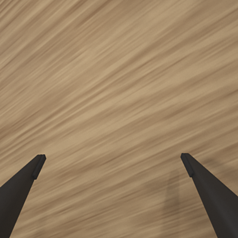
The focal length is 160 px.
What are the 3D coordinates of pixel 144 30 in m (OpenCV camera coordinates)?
(0.023, -0.077, 0.139)

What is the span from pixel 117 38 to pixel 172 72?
0.192 ft

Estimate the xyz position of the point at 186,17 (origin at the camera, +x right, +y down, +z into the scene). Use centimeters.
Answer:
(5.6, -8.3, 13.0)

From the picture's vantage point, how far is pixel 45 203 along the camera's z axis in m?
0.181

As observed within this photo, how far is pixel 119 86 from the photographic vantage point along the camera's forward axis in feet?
0.488

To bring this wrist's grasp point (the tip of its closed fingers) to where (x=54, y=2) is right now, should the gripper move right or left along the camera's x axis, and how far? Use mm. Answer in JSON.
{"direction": "left", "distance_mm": 60}

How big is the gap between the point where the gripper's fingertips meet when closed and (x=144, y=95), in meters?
0.060

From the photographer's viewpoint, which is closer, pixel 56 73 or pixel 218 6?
pixel 218 6

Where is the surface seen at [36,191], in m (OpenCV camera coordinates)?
(-0.095, 0.084, 0.183)

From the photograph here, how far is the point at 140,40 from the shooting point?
14.1 centimetres

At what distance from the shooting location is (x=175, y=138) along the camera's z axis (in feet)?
0.462

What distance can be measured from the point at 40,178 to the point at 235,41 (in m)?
0.228

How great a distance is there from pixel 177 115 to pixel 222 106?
36 millimetres

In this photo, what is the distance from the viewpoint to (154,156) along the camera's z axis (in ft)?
0.481

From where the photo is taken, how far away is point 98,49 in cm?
15.1

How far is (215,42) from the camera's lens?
0.416 ft

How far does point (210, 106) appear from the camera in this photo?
0.132 m

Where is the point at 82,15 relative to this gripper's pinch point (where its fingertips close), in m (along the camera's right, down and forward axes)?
(-0.031, -0.128, 0.022)

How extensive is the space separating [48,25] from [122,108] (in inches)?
4.45

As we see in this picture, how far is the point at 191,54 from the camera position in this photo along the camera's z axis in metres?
0.132

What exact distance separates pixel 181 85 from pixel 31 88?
15.2 centimetres

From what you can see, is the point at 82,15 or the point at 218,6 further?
the point at 82,15

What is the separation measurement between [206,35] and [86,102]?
0.119 metres
